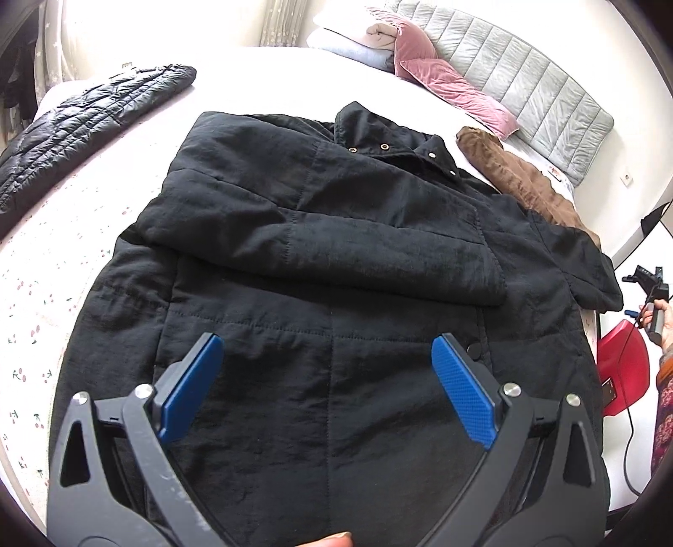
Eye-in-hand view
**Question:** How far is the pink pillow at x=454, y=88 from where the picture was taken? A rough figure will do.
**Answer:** 1.03 m

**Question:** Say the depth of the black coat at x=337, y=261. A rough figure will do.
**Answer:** 0.19 m

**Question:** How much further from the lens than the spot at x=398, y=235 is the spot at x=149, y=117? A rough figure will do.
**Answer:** 0.12 m

